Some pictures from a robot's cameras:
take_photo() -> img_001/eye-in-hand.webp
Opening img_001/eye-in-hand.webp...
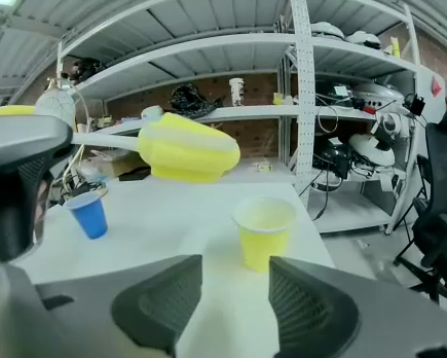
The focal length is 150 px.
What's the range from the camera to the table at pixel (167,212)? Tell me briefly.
0.342 metres.
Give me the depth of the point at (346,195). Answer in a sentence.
I'd say 1.412 metres.
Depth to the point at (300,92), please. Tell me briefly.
About 0.752 metres.
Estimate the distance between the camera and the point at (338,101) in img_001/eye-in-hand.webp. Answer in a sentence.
Its depth is about 0.745 metres.
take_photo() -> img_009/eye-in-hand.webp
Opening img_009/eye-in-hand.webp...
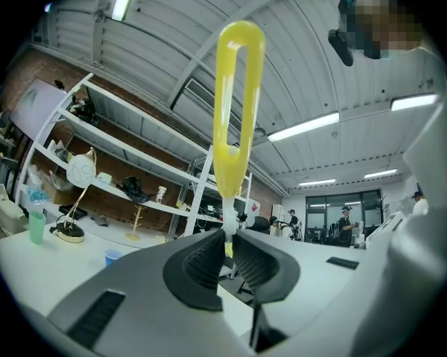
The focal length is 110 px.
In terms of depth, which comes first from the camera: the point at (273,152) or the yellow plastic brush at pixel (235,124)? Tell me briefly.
The yellow plastic brush at pixel (235,124).
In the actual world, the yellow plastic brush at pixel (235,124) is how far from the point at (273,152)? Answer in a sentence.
My estimate is 1.471 metres.
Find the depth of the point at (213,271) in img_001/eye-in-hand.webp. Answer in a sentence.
I'd estimate 0.189 metres.
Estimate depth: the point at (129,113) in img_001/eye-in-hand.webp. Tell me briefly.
About 1.611 metres.
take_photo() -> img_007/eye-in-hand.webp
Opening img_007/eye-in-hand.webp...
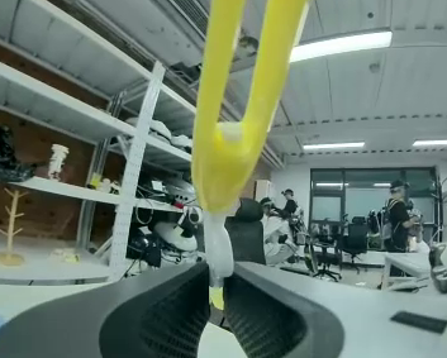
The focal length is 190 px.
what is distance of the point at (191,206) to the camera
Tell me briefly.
Around 1.568 metres.
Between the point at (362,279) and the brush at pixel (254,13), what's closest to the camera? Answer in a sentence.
The brush at pixel (254,13) is closer to the camera.
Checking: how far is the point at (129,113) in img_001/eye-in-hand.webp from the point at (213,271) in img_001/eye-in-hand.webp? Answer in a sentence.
I'd say 1.997 metres.
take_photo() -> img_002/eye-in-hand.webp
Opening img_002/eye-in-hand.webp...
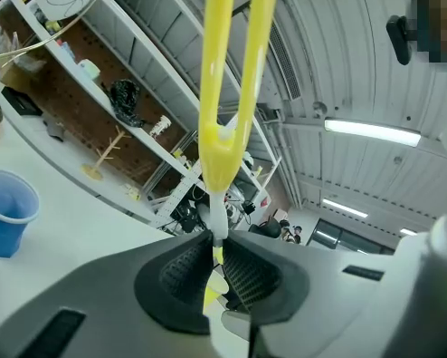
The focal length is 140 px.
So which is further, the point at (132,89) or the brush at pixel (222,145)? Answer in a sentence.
I think the point at (132,89).
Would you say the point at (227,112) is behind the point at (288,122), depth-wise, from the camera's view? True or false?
false
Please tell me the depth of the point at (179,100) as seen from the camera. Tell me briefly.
Depth: 1.008 metres.
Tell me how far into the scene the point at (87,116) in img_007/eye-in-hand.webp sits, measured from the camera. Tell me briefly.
0.839 metres.
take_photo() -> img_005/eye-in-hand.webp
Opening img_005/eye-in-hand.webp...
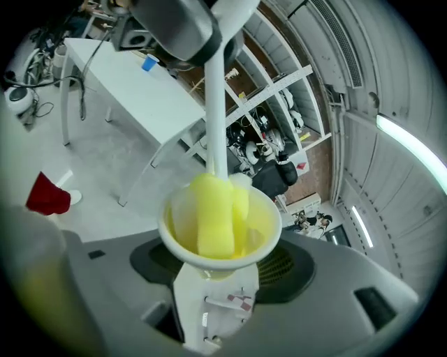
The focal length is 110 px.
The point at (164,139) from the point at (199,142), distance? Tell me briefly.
About 1.213 metres apart.
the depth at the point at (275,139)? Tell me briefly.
Close to 1.386 metres.
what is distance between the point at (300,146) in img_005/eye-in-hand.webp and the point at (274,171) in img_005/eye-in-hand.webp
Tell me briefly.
0.690 metres or so.
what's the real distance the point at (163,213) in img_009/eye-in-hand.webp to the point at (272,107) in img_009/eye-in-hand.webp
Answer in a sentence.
I'd say 2.578 metres.
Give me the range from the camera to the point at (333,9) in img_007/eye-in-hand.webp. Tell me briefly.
1.295 metres from the camera.
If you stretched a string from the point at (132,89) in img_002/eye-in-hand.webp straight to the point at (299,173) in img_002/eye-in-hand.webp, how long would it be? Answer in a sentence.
They're about 4.059 metres apart.
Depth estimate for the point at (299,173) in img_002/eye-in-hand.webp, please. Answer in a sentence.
The point at (299,173) in img_002/eye-in-hand.webp sits about 3.634 metres away.
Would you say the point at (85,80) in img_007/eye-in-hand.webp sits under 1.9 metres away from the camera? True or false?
true
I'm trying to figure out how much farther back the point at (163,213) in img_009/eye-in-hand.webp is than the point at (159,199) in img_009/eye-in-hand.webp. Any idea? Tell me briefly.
Roughly 0.474 metres farther from the camera.
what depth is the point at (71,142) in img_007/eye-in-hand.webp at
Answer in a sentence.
Its depth is about 1.247 metres.
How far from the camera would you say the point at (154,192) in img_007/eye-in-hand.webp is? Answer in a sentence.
It's about 1.294 metres away.
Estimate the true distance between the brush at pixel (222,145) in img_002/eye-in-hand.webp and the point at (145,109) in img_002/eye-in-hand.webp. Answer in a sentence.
My estimate is 1.511 metres.
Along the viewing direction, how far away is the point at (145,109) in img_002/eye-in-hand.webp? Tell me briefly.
About 1.167 metres from the camera.
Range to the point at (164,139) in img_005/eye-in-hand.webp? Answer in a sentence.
The depth is 0.280 metres.
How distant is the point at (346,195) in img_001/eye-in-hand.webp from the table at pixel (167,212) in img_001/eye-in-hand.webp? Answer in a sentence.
It comes to 1.822 metres.
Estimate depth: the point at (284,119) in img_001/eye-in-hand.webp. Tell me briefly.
Somewhere near 1.319 metres.
